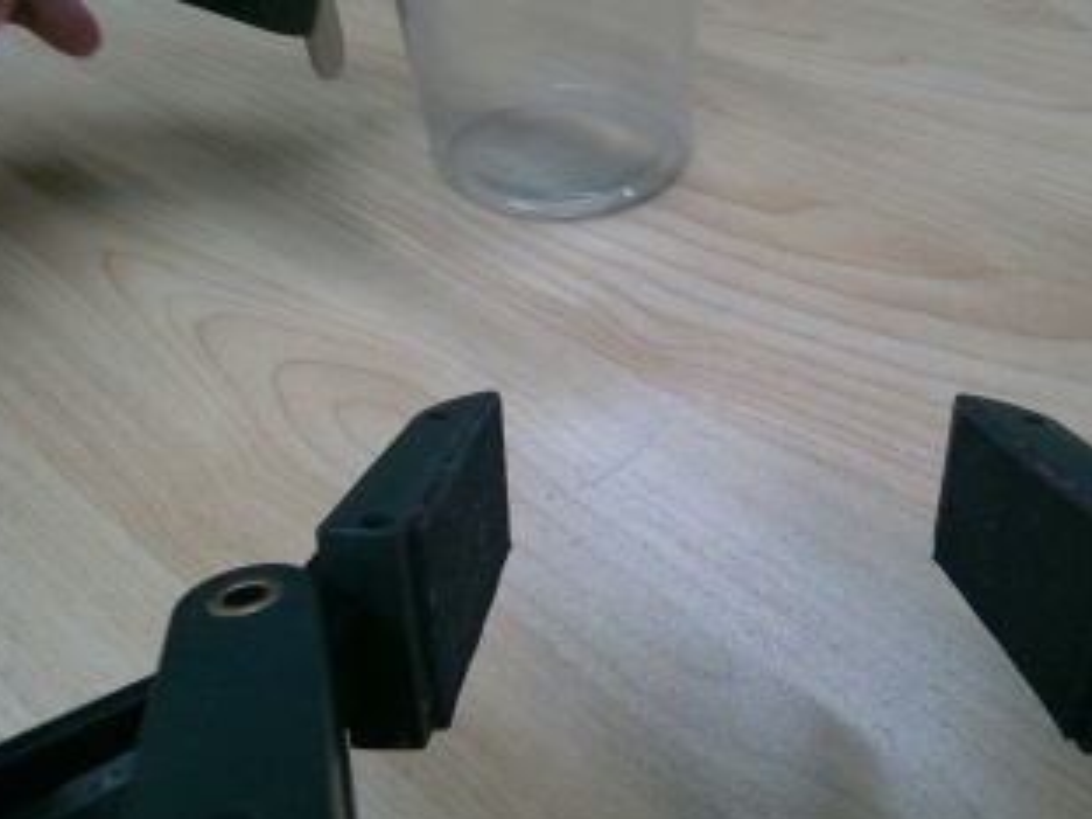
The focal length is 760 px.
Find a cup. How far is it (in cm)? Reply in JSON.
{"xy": [554, 78], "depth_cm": 18.1}
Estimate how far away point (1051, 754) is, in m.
0.120
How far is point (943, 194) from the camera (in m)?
0.219
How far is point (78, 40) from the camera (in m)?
0.203
